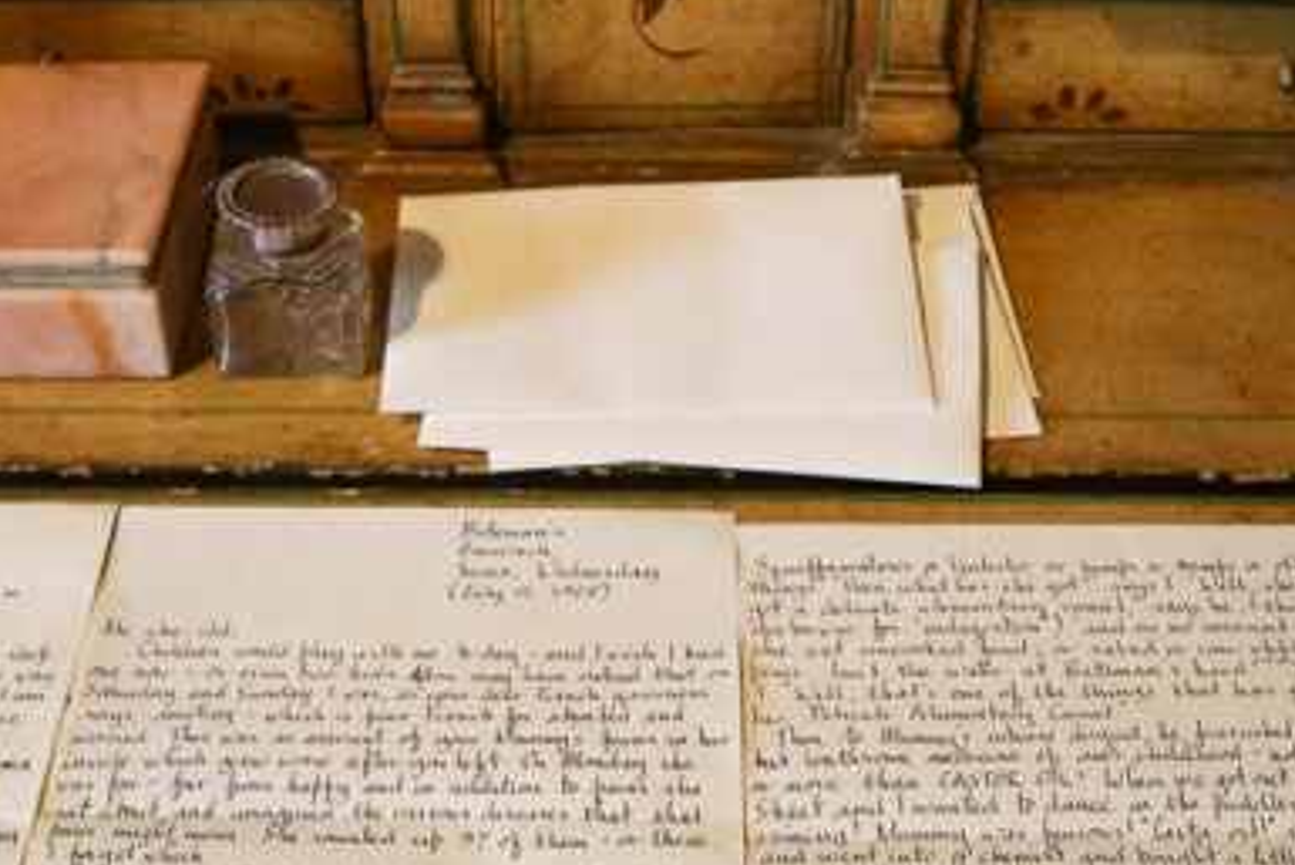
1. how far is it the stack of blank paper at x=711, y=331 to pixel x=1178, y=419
15.8 cm
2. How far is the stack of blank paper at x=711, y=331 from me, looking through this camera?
88.6 cm
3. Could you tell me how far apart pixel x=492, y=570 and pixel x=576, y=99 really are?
21.0 cm
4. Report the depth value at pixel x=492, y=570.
82.3 cm
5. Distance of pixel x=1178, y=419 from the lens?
86.5 cm
